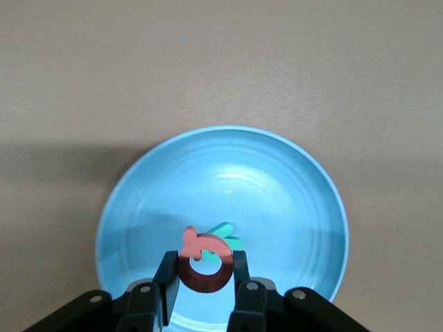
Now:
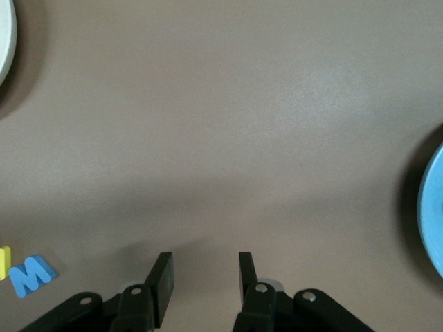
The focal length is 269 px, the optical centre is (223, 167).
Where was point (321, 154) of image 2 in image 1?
[32, 118]
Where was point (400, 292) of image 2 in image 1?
hidden
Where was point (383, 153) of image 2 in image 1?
[107, 143]
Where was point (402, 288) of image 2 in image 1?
hidden
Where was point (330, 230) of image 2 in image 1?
[17, 211]
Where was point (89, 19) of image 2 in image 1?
out of view
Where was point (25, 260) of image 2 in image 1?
out of view
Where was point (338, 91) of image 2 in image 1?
[76, 50]
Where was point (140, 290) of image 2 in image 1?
on the gripper
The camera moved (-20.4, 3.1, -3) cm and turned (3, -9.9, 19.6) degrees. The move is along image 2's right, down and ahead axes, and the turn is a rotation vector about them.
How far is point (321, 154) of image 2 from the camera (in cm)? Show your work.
In image 1: (32, 118)
Lens distortion: small
Corrected for the turn = (32, 118) rotated by (-3, 9.9, -19.6) degrees = (92, 189)
Disparity in x = 92 - 321 = -229 px
Pixels from centre = 92 - 223 = -131 px
Depth = (focal length * move right - pixels from centre * move ahead) / disparity = (269 * (-20.4) - (-131) * (-3)) / (-229) = (-5487.6 - 393) / (-229) = -5880.6 / (-229) = 25.7 cm
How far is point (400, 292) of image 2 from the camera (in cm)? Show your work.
In image 1: hidden, so can't triangulate
Depth: about 25.7 cm
